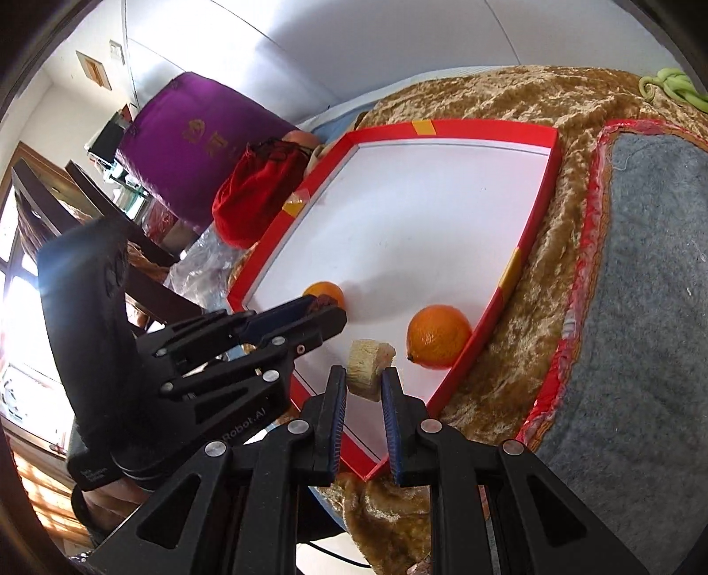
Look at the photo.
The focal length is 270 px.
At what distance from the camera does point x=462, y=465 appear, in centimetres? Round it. 6
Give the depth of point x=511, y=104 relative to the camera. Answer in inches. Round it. 7
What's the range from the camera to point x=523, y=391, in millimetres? 115
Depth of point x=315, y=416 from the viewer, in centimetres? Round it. 9
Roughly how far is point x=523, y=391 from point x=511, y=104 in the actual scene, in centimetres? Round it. 26
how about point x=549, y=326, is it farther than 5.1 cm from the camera yes
